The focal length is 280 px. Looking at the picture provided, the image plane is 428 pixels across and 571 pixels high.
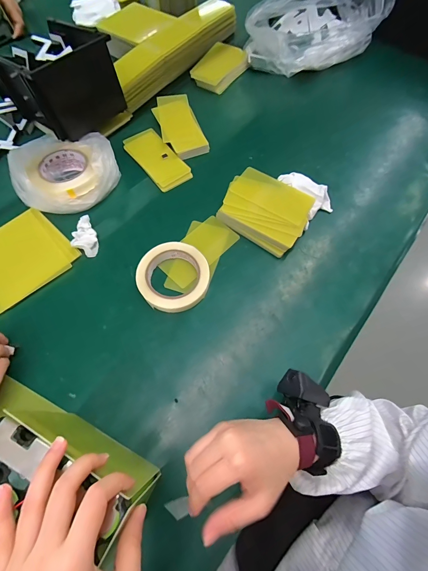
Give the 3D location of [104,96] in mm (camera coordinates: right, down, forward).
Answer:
(-200, -346, 515)

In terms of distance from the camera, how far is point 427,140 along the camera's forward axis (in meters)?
0.587

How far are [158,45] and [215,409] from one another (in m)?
0.731

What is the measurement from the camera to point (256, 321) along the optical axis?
1.395 feet

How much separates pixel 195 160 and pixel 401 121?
1.516ft

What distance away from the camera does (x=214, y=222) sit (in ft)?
1.624

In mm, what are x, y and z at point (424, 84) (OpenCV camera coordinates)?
(480, -458, 642)

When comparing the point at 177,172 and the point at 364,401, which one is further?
the point at 177,172

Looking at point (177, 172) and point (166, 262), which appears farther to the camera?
point (177, 172)

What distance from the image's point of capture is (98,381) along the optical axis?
39.0 cm

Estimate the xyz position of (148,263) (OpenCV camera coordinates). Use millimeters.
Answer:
(-101, -35, 437)

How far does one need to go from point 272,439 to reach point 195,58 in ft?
2.490

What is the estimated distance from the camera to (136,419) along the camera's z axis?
37.0cm

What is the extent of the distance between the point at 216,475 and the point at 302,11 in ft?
3.119

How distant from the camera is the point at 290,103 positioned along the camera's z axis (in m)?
0.681

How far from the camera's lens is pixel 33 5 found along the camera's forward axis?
31.09 inches

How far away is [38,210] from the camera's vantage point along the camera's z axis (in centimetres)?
49.7

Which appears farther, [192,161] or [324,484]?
[192,161]

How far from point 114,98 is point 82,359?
0.473 m

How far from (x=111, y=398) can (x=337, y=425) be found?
28.3 centimetres

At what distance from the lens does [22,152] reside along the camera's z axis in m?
0.483

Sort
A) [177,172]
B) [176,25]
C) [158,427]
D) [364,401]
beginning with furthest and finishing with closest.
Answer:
[176,25]
[177,172]
[158,427]
[364,401]

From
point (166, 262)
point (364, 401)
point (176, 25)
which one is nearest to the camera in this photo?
point (364, 401)
